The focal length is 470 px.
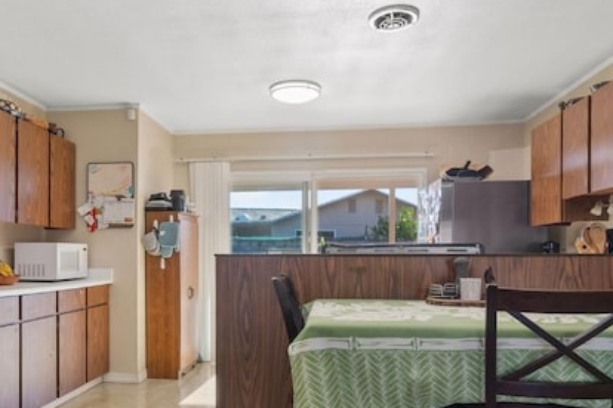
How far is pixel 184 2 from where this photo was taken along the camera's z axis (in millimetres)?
2490

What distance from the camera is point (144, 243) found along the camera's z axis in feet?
13.6

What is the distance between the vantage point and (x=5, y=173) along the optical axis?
321cm

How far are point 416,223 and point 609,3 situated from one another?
268 cm

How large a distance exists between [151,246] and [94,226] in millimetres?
539

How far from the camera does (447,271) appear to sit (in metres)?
2.31

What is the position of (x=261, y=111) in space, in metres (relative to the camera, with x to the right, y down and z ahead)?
(-0.44, -0.87, 4.53)

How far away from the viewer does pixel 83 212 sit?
408cm

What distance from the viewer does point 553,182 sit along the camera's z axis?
360 cm

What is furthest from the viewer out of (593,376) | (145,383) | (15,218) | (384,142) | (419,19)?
(384,142)

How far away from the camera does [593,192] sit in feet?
10.0

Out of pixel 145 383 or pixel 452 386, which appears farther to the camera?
pixel 145 383

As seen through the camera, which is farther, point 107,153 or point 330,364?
point 107,153

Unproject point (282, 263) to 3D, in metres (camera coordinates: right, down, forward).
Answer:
(-0.13, 0.30, 2.33)

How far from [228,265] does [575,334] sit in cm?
146

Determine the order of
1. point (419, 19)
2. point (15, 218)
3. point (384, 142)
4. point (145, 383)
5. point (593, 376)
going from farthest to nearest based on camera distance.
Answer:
point (384, 142), point (145, 383), point (15, 218), point (419, 19), point (593, 376)

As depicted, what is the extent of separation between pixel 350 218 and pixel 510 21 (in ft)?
8.77

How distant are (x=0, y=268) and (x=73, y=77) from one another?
1499 mm

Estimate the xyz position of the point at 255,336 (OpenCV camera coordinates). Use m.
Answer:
(-0.26, 0.66, 2.30)

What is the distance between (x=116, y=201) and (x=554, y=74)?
3.64 metres

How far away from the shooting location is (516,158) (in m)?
4.98

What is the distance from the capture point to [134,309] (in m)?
4.01

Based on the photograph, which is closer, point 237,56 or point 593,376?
point 593,376
